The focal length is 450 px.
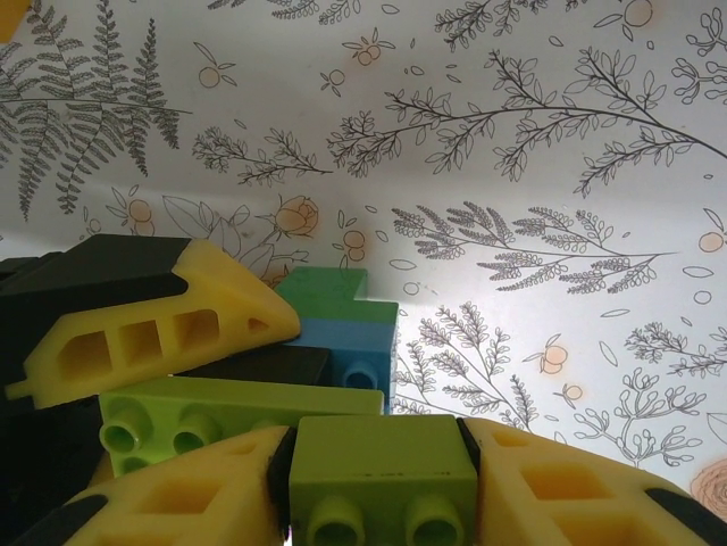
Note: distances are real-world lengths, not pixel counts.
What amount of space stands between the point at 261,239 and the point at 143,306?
99 mm

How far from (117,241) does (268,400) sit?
0.065 meters

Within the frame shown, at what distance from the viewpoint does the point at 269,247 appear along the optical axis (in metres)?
0.195

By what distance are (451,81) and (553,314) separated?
0.339ft

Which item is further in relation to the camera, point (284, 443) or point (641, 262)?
point (641, 262)

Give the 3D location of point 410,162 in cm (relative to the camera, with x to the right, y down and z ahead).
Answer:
(1.7, -4.4, 17.7)

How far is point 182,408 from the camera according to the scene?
96 millimetres

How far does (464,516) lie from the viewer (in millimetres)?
76

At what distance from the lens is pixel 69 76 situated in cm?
18.4

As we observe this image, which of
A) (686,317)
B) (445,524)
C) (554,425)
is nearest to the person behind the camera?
(445,524)

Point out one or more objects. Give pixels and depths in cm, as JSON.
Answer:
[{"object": "short lime-green brick", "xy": [379, 461], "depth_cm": 7.8}, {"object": "dark green brick", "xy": [329, 290], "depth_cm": 16.7}]

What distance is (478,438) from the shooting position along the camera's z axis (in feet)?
0.261

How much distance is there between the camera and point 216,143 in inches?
7.27

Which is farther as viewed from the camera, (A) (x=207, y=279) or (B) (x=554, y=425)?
(B) (x=554, y=425)

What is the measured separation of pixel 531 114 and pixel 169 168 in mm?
150

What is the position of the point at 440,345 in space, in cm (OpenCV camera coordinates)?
(3.3, 3.2, 19.8)

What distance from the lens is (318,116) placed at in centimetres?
17.6

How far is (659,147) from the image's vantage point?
16.4 cm
